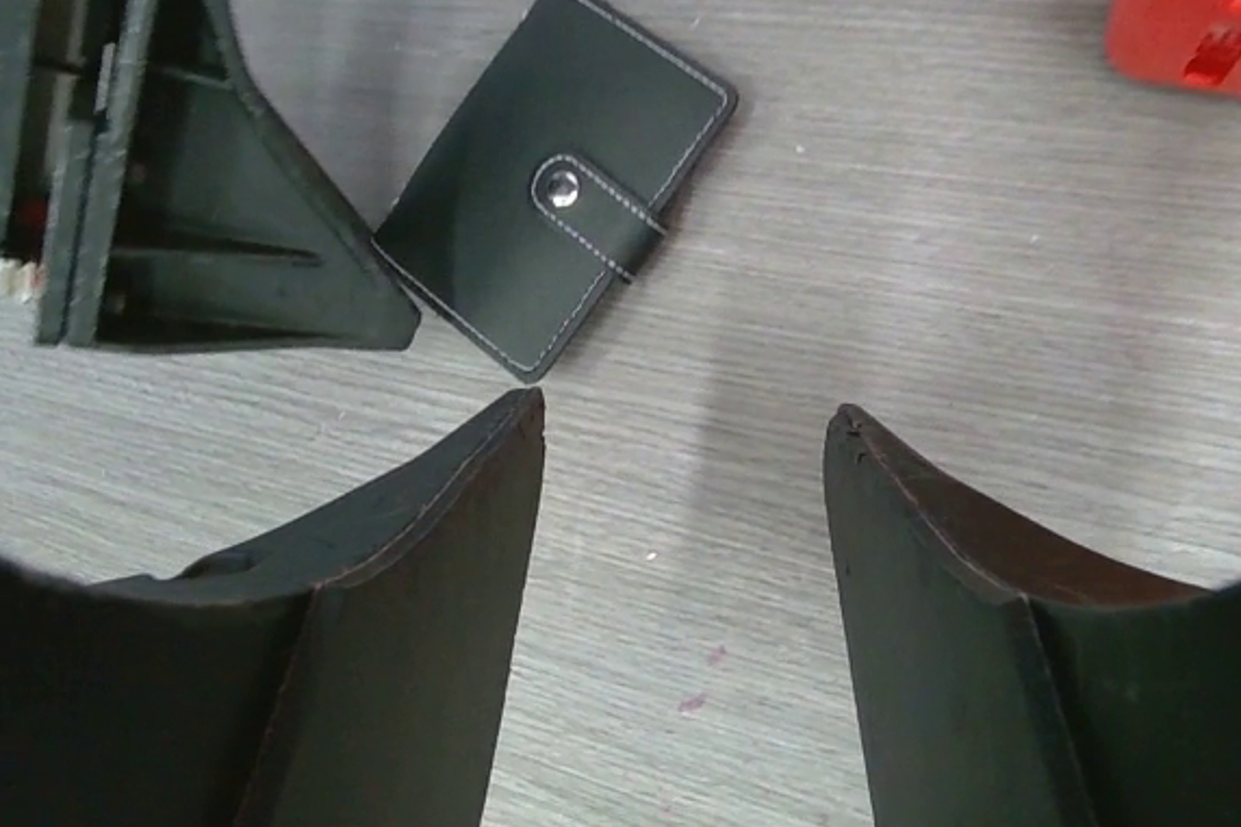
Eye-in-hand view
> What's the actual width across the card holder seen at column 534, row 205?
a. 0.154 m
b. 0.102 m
b. 0.102 m
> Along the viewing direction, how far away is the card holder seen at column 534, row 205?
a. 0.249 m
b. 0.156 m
a. 0.249 m
